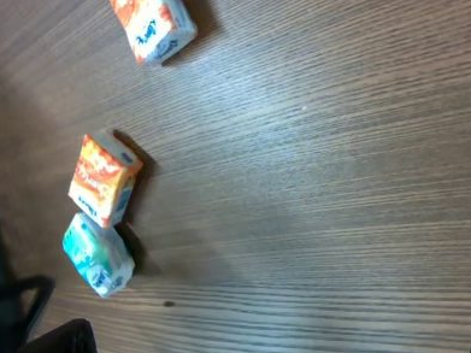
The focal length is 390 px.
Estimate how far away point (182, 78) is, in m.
0.304
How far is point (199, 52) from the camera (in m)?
0.292
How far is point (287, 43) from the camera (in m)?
0.258
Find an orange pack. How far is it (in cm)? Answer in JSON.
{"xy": [109, 166], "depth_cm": 32.5}
